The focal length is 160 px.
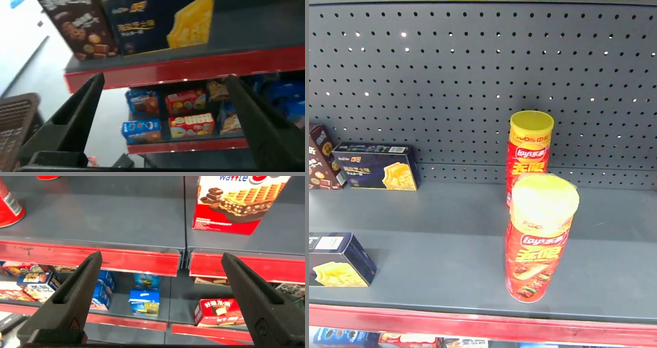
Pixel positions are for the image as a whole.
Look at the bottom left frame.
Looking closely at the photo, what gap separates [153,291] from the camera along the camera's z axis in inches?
20.04

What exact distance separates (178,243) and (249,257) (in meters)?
0.110

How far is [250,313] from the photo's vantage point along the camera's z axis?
0.089 meters

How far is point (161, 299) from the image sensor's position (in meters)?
0.642

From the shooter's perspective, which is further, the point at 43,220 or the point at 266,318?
the point at 43,220

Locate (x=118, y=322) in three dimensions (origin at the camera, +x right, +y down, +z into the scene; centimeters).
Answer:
(-13.1, 23.2, 59.9)

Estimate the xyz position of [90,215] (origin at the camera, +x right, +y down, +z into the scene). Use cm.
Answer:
(-11.8, -8.9, 29.9)

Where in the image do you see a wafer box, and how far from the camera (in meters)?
(238, 200), 0.217 meters

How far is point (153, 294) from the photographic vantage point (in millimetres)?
504

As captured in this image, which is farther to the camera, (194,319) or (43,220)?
(194,319)

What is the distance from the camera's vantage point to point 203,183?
8.21 inches

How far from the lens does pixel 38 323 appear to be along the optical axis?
66 mm

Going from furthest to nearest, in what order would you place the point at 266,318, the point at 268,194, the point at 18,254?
the point at 18,254 > the point at 268,194 > the point at 266,318

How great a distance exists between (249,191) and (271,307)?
188 millimetres

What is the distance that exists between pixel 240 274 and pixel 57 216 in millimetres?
325

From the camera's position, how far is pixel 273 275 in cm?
24.7

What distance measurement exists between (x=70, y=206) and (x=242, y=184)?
30.7 centimetres

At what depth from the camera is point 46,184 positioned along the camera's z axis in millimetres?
368
